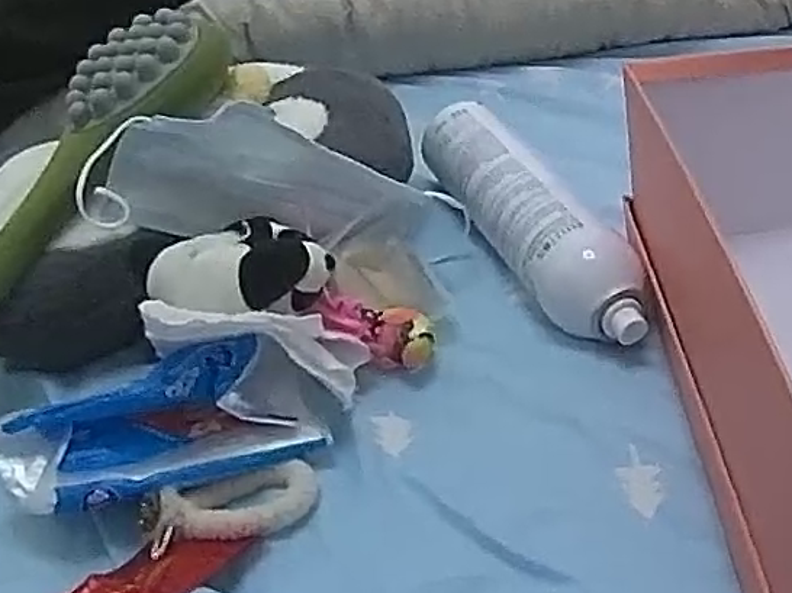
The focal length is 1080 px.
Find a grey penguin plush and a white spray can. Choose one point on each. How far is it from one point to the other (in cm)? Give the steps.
Grey penguin plush: at (73, 309), depth ≈ 58.8 cm
White spray can: at (580, 270), depth ≈ 53.9 cm
Difference across the image ≈ 27.0 cm
Depth difference = 58.8 - 53.9 = 4.9 cm
Straight-line distance = √(difference across the image² + depth difference²) = √(27.0² + 4.9²) = 27.4 cm
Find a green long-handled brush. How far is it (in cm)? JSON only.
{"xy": [170, 60], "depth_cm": 59.9}
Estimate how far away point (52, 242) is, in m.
0.592
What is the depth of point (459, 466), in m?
0.509
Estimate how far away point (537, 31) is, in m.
0.789
